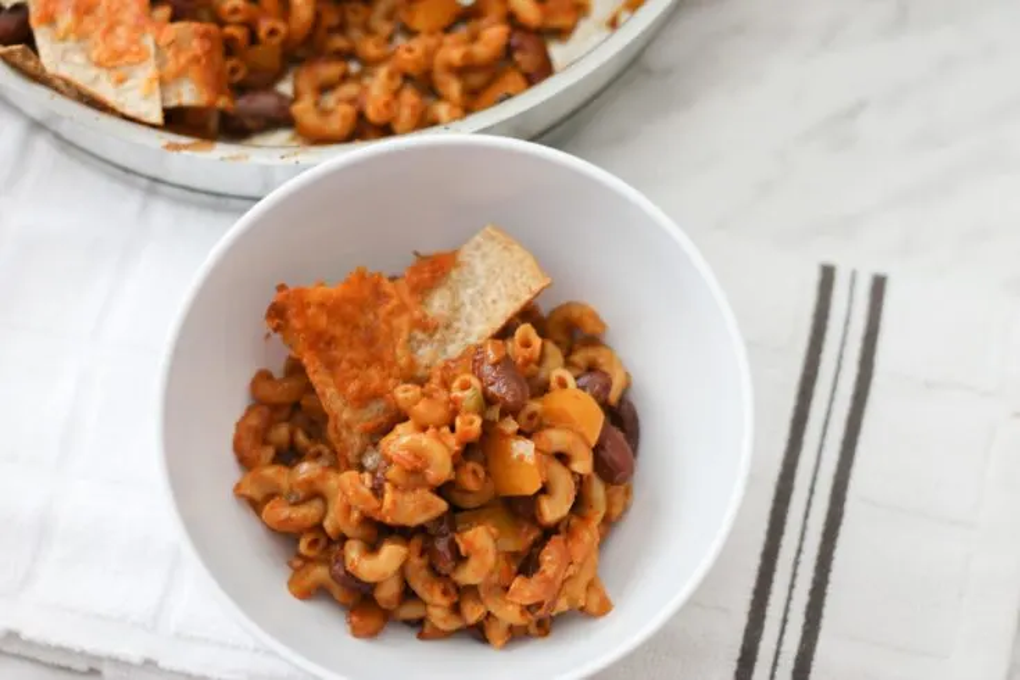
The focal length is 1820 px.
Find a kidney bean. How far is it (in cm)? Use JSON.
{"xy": [260, 111], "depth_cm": 47.0}
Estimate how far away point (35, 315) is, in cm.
47.2
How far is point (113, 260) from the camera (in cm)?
47.8
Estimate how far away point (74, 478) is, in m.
0.459
